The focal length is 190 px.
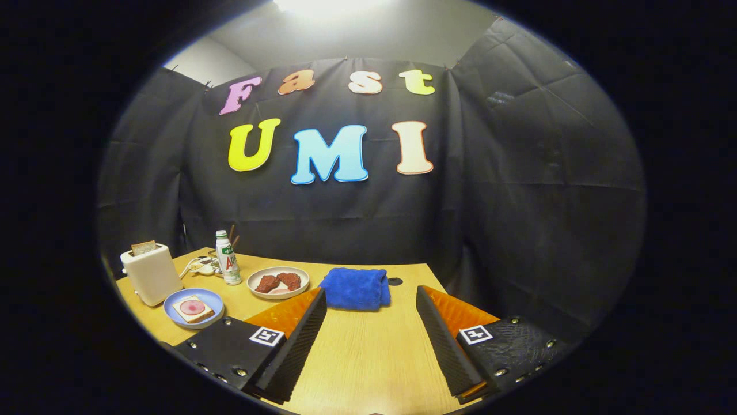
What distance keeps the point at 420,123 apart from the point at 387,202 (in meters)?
0.346

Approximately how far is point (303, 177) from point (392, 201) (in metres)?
0.326

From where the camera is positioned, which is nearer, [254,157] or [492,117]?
[492,117]

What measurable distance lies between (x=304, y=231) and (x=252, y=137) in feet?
1.683

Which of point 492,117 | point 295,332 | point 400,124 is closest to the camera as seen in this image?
point 295,332

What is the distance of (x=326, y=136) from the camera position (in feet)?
1.937

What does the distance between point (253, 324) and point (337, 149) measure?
2.043ft

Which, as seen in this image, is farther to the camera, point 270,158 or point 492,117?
point 270,158

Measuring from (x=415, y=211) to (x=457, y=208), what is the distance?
0.497 feet

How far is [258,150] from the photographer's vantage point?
60.3 cm

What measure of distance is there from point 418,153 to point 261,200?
60.8 cm

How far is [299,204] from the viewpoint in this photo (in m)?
0.613

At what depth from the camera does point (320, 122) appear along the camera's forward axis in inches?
23.06

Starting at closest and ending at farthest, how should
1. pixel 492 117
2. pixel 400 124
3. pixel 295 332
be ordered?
pixel 295 332 → pixel 492 117 → pixel 400 124

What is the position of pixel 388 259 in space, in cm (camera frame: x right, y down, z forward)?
(5.3, 19.7, 62.8)

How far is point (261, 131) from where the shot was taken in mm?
597

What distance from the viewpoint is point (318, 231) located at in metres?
0.619

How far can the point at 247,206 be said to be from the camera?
24.03 inches

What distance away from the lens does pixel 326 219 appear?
617 millimetres

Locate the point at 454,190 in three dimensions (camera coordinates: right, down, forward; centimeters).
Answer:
(27.7, -7.7, 59.3)

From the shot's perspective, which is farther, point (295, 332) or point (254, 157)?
point (254, 157)

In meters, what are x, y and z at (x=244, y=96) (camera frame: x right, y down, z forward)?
(-0.646, -0.652, 0.564)

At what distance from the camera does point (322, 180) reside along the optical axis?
1.996ft
